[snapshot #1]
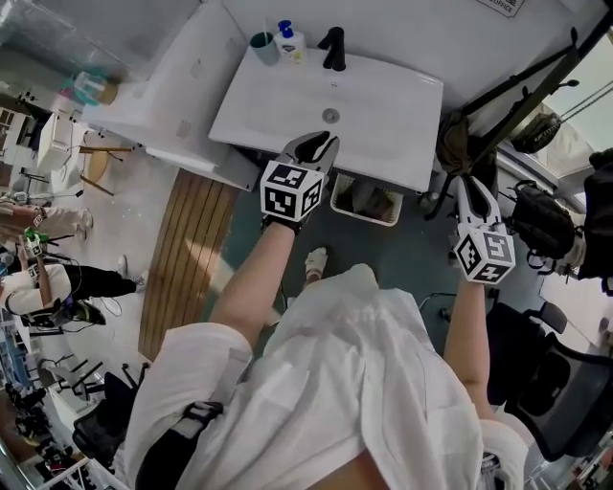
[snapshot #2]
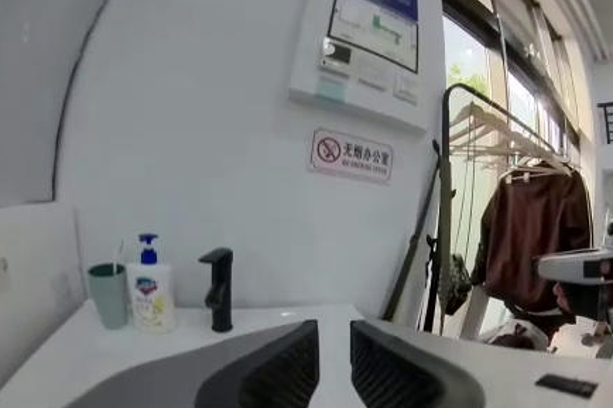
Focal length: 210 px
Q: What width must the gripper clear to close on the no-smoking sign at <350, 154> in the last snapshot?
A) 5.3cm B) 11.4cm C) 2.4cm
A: B) 11.4cm
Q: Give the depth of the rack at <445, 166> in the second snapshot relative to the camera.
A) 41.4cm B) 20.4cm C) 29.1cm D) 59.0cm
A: D) 59.0cm
